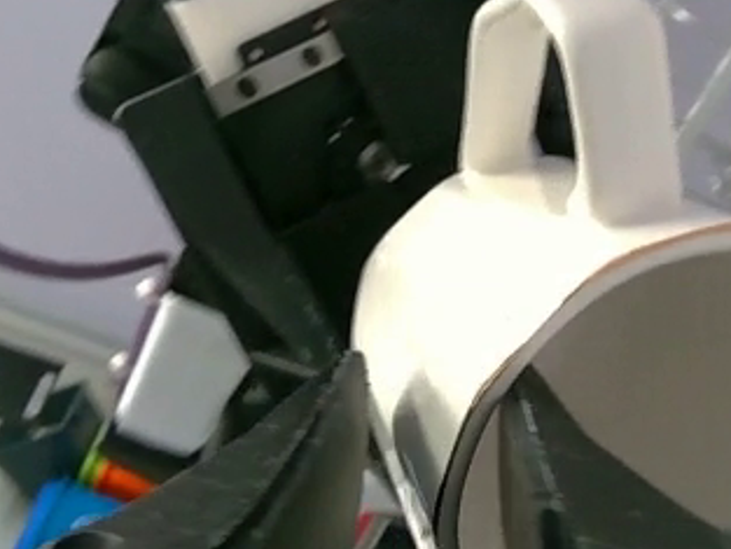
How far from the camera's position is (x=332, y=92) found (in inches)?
10.47

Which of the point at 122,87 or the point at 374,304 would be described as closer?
the point at 374,304

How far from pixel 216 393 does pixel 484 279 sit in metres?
0.369

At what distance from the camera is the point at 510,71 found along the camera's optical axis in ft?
0.529

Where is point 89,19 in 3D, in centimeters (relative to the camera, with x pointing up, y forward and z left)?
(19.6, 72.4, 21.0)

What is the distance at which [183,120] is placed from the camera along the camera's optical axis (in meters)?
0.239

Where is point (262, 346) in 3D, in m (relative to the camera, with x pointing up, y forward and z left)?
(-0.020, 0.259, 0.028)

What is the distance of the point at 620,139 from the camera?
0.128m

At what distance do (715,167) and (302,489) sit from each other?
1.967ft

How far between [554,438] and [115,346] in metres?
0.803

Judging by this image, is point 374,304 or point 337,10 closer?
point 374,304

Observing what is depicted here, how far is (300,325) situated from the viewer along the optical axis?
0.224 metres

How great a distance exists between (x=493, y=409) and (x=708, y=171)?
546 mm

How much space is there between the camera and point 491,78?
163mm

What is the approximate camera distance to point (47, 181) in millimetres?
799

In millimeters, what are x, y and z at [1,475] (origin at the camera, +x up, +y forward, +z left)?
(-613, 2931, 1105)

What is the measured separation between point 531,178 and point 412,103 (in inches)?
3.73

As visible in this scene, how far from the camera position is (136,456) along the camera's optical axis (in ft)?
1.877

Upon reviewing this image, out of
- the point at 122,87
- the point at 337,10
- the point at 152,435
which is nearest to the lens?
the point at 337,10

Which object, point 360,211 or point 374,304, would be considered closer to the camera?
point 374,304

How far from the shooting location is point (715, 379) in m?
0.162

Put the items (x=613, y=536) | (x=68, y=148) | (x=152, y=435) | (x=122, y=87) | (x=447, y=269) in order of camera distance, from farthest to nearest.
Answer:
(x=68, y=148)
(x=152, y=435)
(x=122, y=87)
(x=447, y=269)
(x=613, y=536)

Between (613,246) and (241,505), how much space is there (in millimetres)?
67
